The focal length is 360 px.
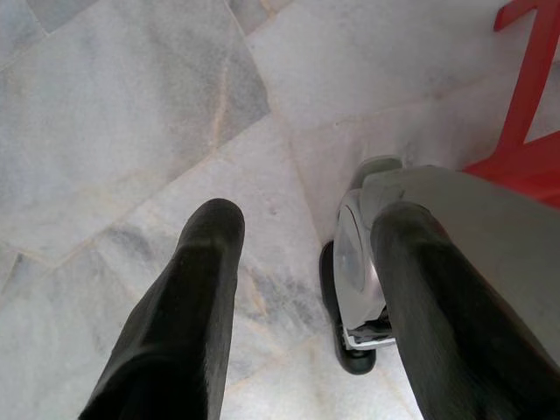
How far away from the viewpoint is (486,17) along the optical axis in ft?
1.833

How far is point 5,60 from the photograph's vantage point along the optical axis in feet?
1.998

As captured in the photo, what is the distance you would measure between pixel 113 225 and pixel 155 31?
332 mm

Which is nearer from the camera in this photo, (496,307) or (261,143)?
(496,307)

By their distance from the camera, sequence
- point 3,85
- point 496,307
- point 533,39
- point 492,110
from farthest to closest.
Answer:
point 3,85 → point 492,110 → point 533,39 → point 496,307

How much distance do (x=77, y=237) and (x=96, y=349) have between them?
0.620 feet

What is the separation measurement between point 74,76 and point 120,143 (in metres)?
0.142

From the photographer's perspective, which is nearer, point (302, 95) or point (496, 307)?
point (496, 307)

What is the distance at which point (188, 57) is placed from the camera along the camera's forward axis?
0.587m

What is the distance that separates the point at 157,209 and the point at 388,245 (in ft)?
1.795

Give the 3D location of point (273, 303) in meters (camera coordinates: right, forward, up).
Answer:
(-0.014, 0.571, -0.145)

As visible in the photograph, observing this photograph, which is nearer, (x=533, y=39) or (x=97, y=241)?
(x=533, y=39)

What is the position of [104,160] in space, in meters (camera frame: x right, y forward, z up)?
(-0.298, 0.594, 0.088)

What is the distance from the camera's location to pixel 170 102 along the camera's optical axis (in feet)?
1.928

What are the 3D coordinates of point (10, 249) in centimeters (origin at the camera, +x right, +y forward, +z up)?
(-46.2, 60.1, -6.2)

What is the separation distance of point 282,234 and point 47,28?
53.7 cm

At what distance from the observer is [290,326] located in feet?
1.866

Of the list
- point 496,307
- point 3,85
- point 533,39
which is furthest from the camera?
point 3,85

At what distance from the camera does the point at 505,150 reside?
0.436m

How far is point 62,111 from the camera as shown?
60.1cm

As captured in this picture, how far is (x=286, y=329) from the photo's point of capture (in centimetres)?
56.9

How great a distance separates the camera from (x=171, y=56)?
0.589m

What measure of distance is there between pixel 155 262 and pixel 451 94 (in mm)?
549
